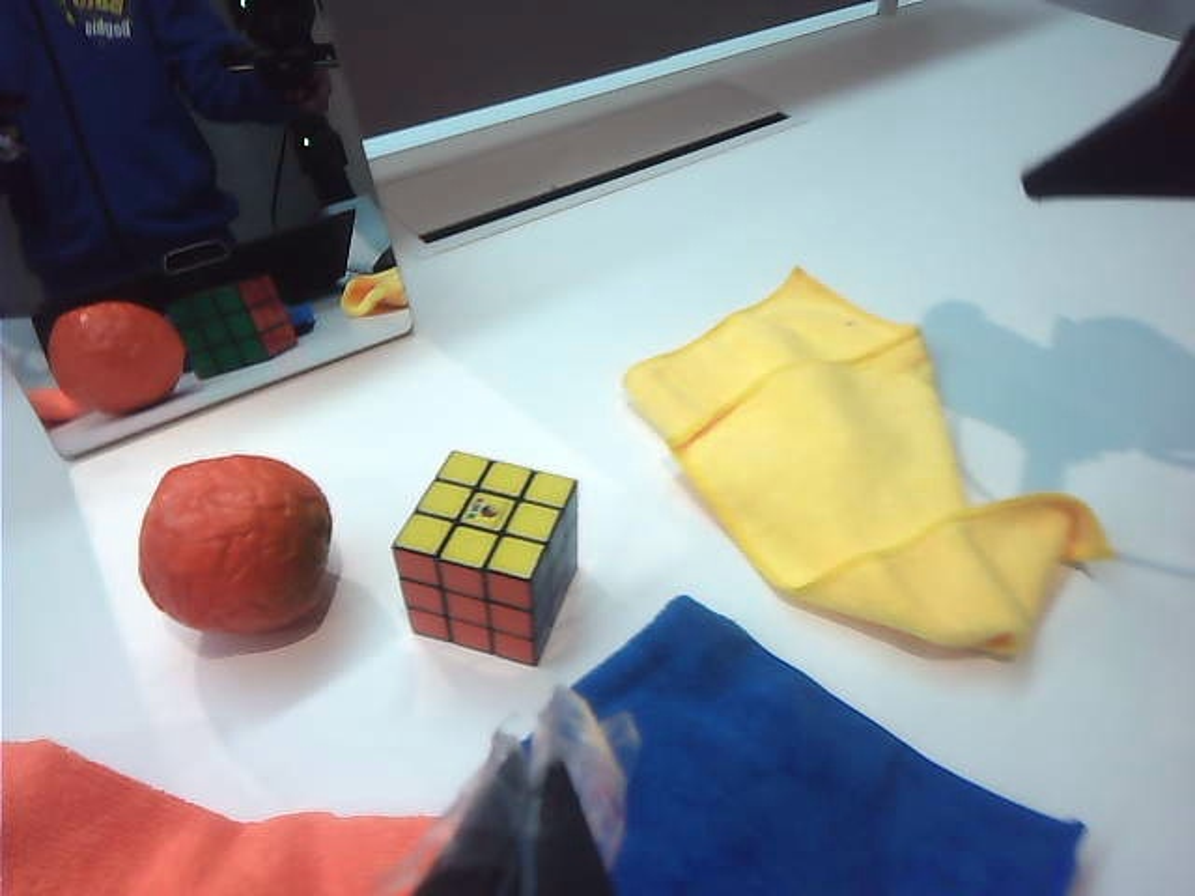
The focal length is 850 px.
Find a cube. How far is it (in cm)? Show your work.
Pixel: (482, 549)
Endpoints: (459, 645), (510, 463)
Apparent size = √((510 - 459)² + (645 - 463)²) = 189 px
Actual size ≈ 7.8 cm
Depth = focal length × actual size / apparent size = 850 × 7.8 / 189 = 35.1 cm
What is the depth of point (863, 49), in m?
0.888
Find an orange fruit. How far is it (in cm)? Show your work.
Pixel: (234, 527)
Endpoints: (236, 456), (236, 631)
Apparent size = 631 - 456 = 175 px
Actual size ≈ 6.8 cm
Depth = focal length × actual size / apparent size = 850 × 6.8 / 175 = 33.0 cm
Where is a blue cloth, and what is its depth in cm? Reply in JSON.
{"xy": [770, 788], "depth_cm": 28.8}
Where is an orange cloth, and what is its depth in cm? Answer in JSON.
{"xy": [94, 831], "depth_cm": 26.1}
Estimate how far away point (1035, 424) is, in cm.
46.9
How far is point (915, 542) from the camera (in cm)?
37.3
